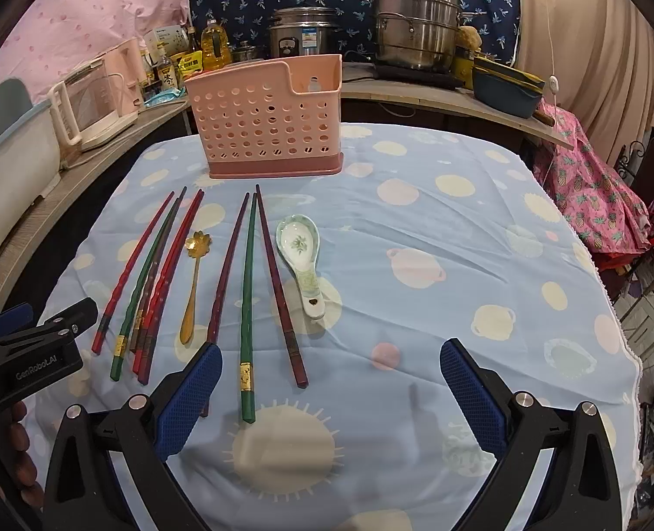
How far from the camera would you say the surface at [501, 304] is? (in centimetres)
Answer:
18.6 centimetres
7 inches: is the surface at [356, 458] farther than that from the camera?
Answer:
No
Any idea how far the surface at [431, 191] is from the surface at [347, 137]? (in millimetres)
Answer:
182 millimetres
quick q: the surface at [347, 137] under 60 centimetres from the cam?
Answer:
Yes
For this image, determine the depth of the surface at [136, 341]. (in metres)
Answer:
0.173 metres
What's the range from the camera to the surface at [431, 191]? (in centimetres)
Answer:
28.7 centimetres
